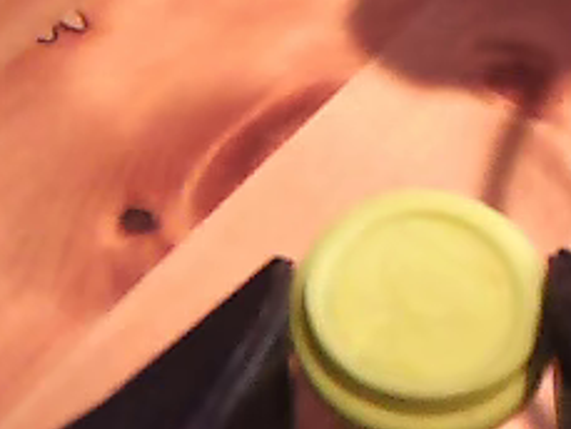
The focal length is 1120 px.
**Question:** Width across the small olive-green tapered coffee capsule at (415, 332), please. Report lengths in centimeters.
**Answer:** About 2.8 cm.

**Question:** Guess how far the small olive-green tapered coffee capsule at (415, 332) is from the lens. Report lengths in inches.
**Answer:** About 4.7 in.

